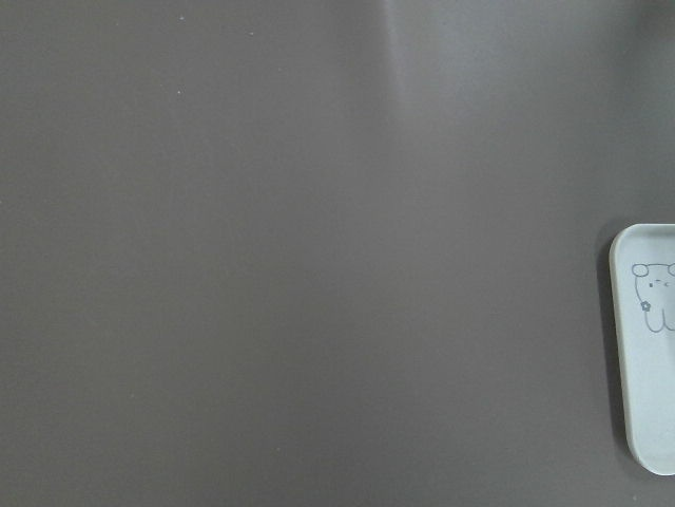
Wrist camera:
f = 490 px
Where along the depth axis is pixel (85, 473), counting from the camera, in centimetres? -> 33.6 cm from the camera.
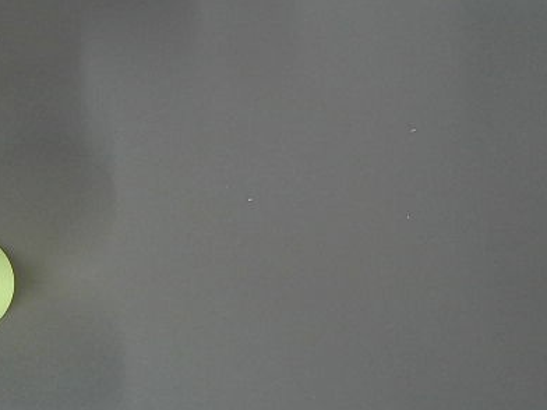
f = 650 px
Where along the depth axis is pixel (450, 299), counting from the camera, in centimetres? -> 37.0 cm from the camera.
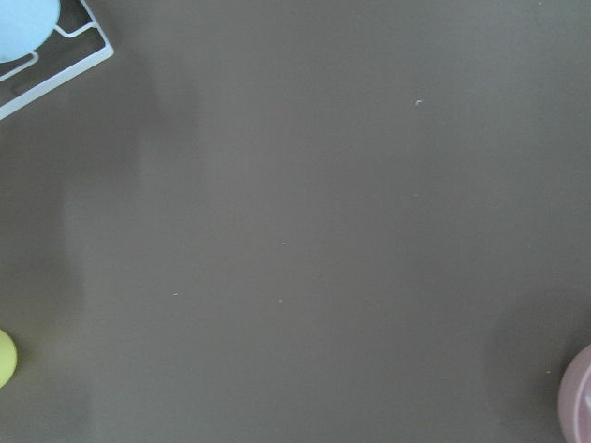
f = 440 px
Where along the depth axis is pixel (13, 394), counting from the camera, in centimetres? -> 36.1 cm from the camera.
